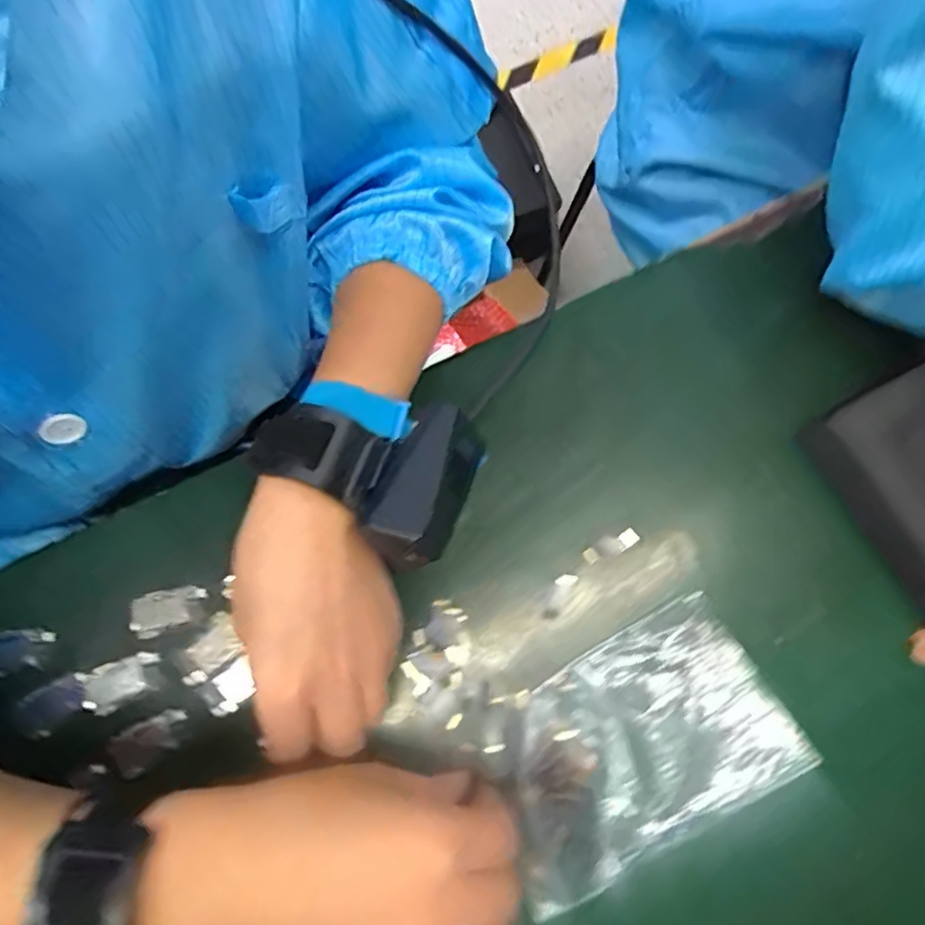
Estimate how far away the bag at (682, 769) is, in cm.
30.1
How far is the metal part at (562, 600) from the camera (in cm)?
32.5
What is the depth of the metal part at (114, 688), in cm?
31.3
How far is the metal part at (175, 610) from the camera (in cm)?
32.2
